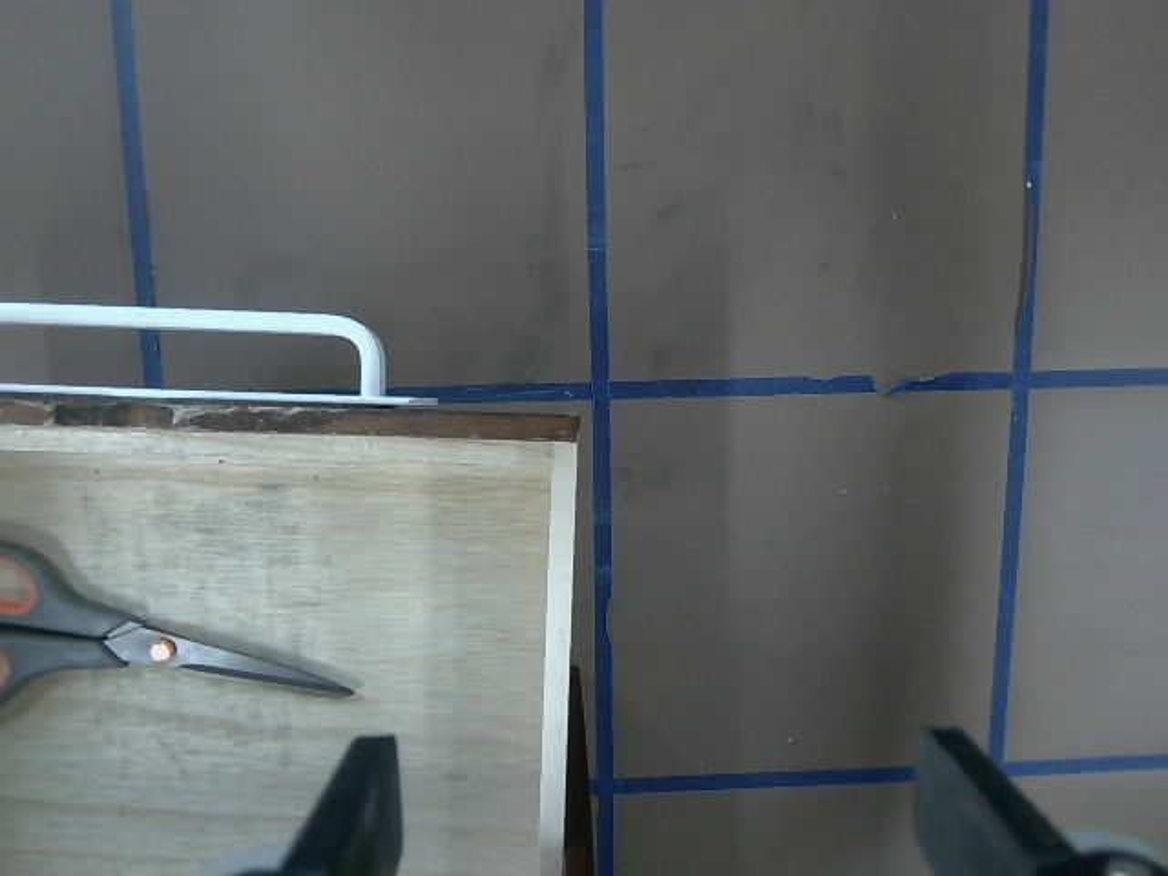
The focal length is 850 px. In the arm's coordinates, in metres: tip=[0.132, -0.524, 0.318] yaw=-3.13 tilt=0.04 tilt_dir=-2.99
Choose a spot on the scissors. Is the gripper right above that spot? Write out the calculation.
Scissors: pixel (55, 630)
Spot straight below the gripper: (592, 487)
Gap right in the image ≈ -0.228 m
Gap up in the image ≈ -0.033 m
Image right, in the arm's axes = (cos(yaw), sin(yaw)) = (cos(-3.13), sin(-3.13)) = (-1.000, -0.012)
Image up, in the arm's axes = (-sin(yaw), cos(yaw)) = (0.012, -1.000)
Move = gap right * image right + gap up * image up = -0.228 * (-1.000, -0.012) + (-0.033) * (0.012, -1.000) = (0.228, 0.036) m
Goal = tip + move = (0.132, -0.524) + (0.228, 0.036) = (0.360, -0.488) m
Distance to move = sqrt(0.228^2 + 0.036^2) = 0.231 m
Lined up (within 0.02 m)? 0.231 >= 0.02, so no
